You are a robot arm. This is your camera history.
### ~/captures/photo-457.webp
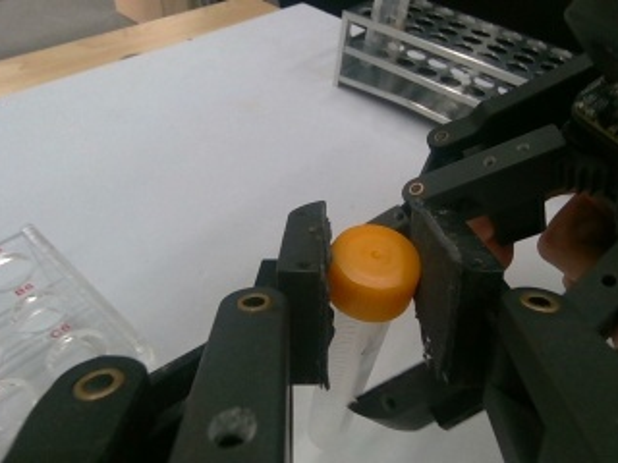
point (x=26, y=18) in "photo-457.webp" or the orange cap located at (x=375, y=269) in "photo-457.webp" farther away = point (x=26, y=18) in "photo-457.webp"
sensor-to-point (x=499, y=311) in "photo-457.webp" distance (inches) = 3
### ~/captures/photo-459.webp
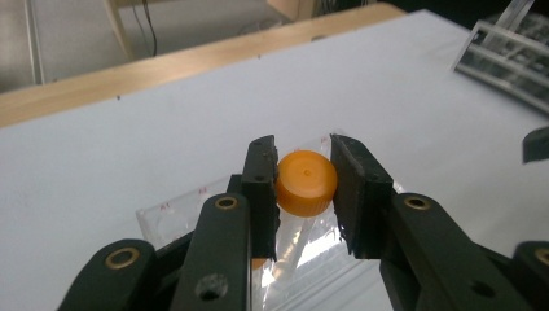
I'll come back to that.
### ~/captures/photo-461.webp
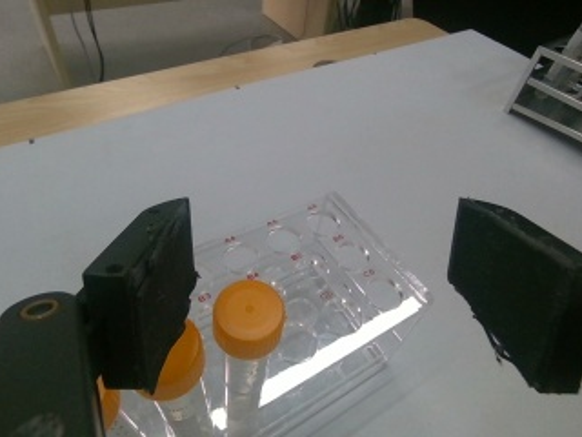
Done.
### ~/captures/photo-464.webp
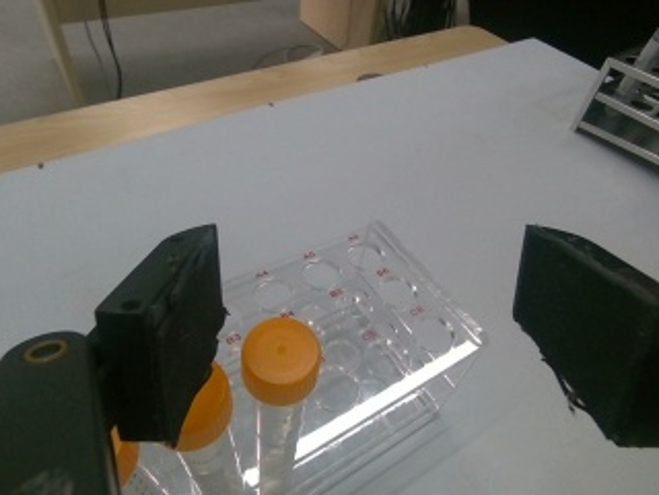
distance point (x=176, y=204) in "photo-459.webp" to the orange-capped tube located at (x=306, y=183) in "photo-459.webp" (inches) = 7
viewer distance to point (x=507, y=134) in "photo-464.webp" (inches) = 17
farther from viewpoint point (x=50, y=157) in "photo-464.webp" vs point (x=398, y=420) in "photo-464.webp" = point (x=50, y=157) in "photo-464.webp"
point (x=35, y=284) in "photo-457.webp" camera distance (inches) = 6
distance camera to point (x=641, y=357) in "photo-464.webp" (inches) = 3
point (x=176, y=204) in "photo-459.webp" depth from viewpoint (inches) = 10
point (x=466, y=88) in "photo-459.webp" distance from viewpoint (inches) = 16
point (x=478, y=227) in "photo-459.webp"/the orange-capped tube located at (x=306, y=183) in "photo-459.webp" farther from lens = point (x=478, y=227) in "photo-459.webp"
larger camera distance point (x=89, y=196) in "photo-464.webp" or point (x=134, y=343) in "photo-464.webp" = point (x=89, y=196) in "photo-464.webp"
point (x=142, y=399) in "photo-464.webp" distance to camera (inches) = 3
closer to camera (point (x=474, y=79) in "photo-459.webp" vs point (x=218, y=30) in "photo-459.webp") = point (x=474, y=79) in "photo-459.webp"
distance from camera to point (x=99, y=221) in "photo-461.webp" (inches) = 11
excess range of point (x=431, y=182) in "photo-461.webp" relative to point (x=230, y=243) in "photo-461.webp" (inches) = 6
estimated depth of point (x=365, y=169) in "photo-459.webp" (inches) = 3
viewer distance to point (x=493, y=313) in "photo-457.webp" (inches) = 3
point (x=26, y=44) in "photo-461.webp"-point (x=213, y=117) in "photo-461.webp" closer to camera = point (x=213, y=117) in "photo-461.webp"
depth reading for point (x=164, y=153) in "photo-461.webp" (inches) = 13
